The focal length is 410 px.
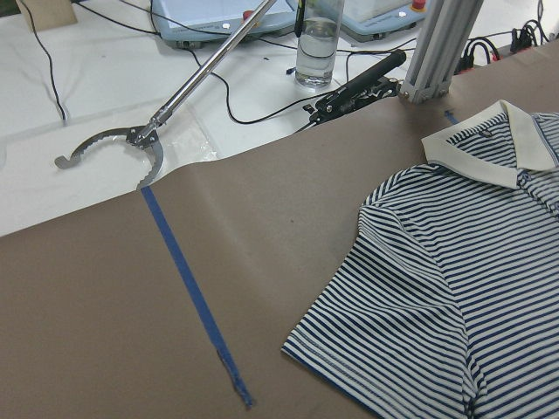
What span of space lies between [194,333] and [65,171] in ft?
1.25

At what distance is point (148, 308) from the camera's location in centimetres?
36.5

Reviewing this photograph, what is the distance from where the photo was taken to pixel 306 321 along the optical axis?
0.36m

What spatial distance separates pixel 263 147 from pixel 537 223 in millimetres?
318

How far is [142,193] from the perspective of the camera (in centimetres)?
44.5

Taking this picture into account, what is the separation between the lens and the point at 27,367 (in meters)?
0.33

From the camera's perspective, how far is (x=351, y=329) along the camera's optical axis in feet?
1.18

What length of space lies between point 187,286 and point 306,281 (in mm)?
112

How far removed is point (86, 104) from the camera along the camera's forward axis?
0.69 metres

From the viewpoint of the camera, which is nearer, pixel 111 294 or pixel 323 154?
pixel 111 294

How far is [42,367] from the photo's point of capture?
12.96 inches

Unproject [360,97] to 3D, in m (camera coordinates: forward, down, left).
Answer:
(0.675, -0.190, -0.133)

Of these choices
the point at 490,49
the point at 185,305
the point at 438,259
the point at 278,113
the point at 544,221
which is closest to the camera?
the point at 185,305

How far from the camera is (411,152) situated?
0.51 meters

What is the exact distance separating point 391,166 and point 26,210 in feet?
1.59

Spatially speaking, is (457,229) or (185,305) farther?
(457,229)

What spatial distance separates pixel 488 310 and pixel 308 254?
17.4 cm

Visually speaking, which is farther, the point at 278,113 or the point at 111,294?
the point at 278,113

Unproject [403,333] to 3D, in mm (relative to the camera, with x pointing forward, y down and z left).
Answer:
(357, 107, -109)

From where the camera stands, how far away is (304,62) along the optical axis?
723 mm

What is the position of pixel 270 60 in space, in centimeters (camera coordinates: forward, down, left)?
(80.2, -29.9, 1.9)

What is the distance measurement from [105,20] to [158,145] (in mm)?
439

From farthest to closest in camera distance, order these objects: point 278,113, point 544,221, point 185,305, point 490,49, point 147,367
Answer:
1. point 490,49
2. point 278,113
3. point 544,221
4. point 185,305
5. point 147,367
